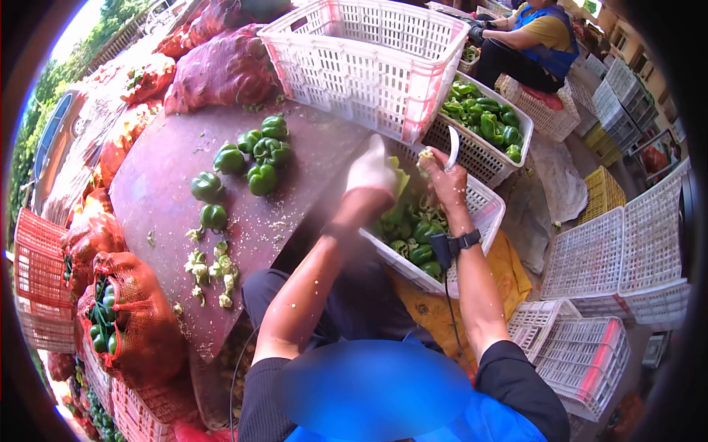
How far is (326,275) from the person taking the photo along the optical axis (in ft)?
1.066

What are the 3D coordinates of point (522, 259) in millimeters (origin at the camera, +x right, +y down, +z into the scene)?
(769, 153, 789)

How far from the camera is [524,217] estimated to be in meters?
0.823

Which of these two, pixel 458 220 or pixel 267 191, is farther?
pixel 267 191

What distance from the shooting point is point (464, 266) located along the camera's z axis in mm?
382

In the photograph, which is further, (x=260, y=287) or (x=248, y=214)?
(x=248, y=214)

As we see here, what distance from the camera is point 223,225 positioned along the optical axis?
1.852ft

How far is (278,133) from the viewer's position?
2.007 ft

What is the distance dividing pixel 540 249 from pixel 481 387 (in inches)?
34.54

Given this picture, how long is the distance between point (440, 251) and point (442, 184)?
0.418 feet

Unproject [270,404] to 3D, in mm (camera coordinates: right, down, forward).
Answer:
(-101, 227, 206)

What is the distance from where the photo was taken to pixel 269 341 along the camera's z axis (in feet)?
0.893

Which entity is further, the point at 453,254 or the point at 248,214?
the point at 248,214

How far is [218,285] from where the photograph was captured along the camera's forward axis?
539mm

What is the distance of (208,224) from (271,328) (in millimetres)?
394

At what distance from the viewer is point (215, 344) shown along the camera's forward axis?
50.0cm

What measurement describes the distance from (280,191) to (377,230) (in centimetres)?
32.8

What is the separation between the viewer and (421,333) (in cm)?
42.1

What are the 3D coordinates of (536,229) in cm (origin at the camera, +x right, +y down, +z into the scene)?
(86.7, 2.0, 79.1)

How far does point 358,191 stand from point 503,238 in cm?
78.9

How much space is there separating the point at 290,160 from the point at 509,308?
0.977 meters
